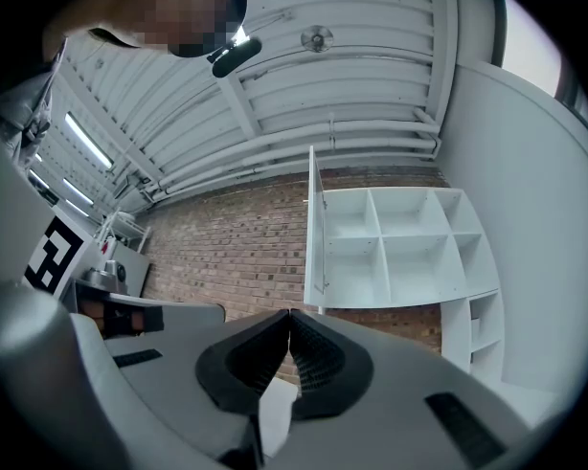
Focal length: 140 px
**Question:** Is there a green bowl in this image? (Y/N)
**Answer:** N

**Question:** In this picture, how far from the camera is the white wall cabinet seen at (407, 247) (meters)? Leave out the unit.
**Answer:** 0.70

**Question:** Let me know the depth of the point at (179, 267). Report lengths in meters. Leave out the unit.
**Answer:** 1.26

